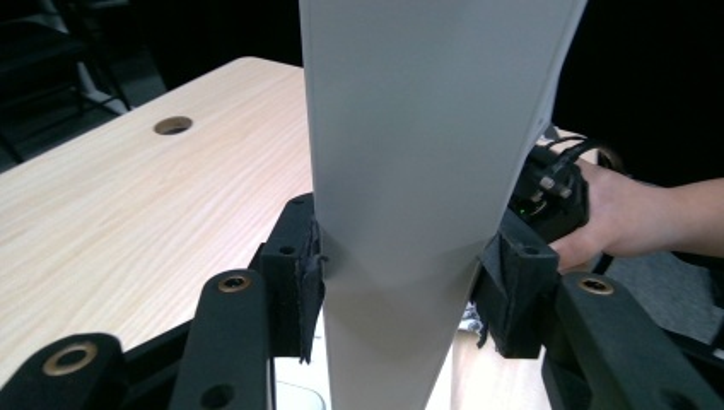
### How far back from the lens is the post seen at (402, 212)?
Its depth is about 8.2 centimeters.

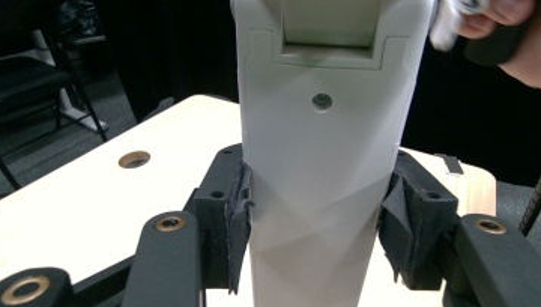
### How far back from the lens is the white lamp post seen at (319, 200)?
Its depth is about 8.6 centimeters.

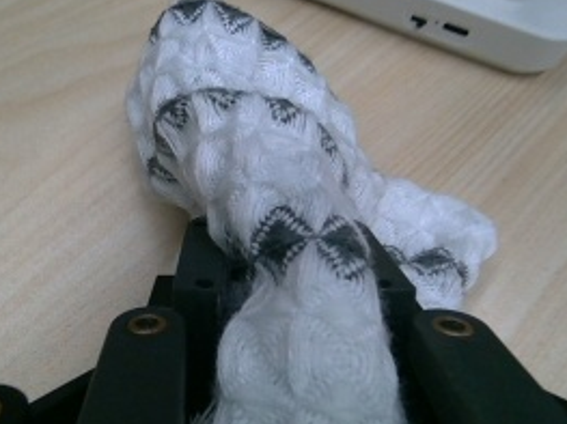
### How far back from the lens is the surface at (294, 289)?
Its depth is about 6.7 centimeters.

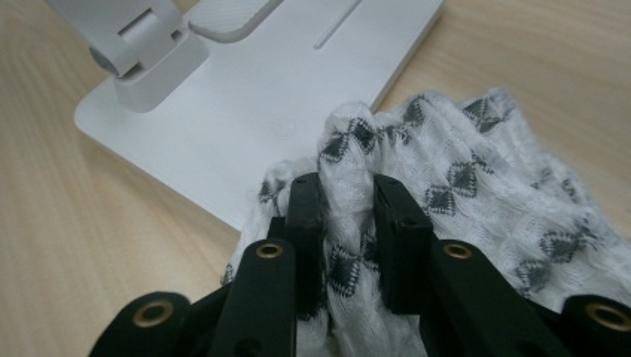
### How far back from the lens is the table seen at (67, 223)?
Its depth is about 13.9 centimeters.

